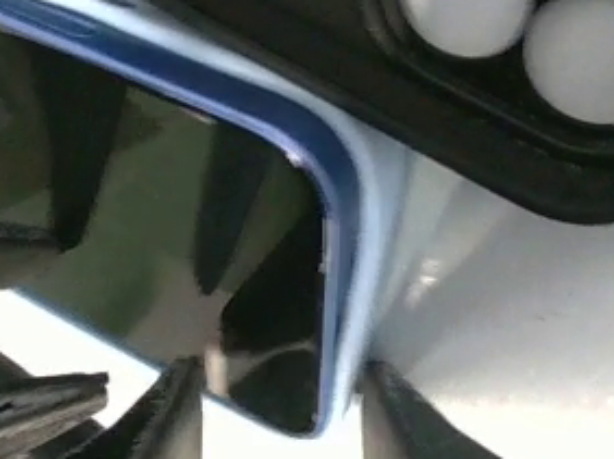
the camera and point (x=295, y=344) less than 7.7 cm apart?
no

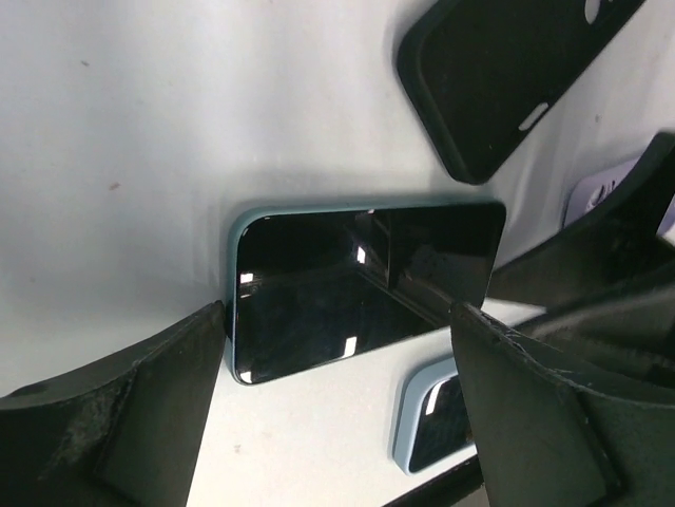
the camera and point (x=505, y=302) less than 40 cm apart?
yes

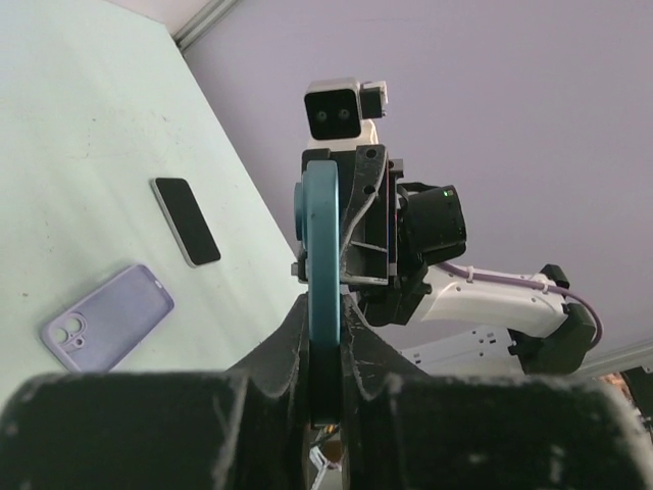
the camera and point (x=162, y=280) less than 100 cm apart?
yes

